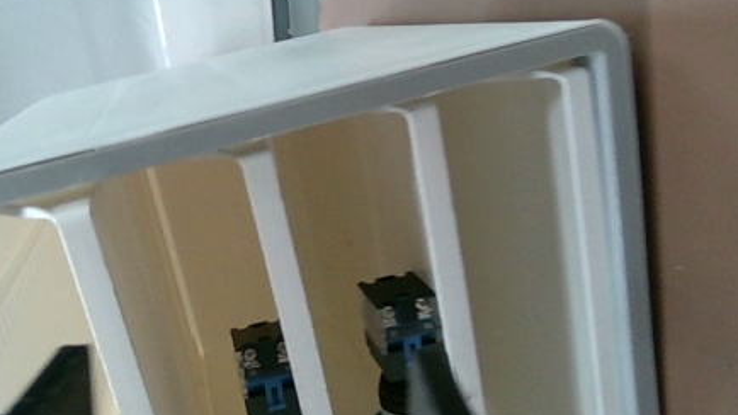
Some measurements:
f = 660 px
Relative to the TCP, is the green-capped button seen at column 397, row 369 off to the right? Reply YES or NO.

YES

For alignment with the red-capped button seen at column 279, row 405, how should the TCP move sideways and vertically in the tool frame? Reply in plain English.

Needs 0.5 cm right and 7.1 cm down to point at the red-capped button seen at column 279, row 405.

how far do I still have to push forward to be even with the green-capped button seen at column 397, row 369
Reply in plain English.

Roughly 14.0 cm ahead of the tips.

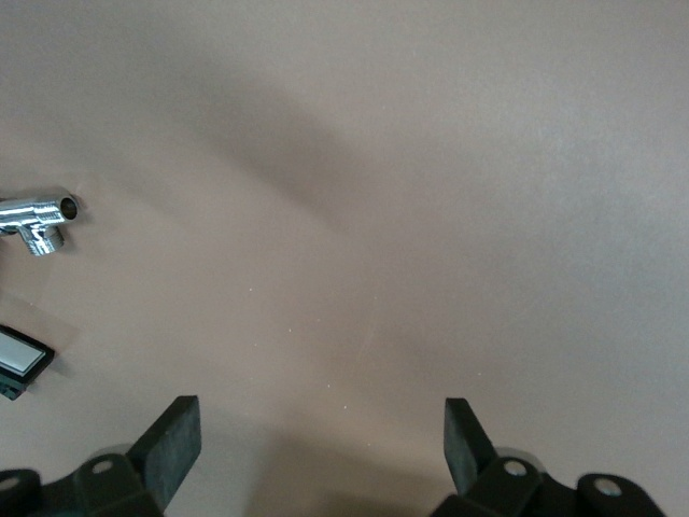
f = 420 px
Relative to the TCP, is the chrome fitting off to the right? Reply YES or NO.

NO

how far do I still have to push forward to be even with the chrome fitting
Reply in plain English.

Roughly 10.3 cm ahead of the tips.

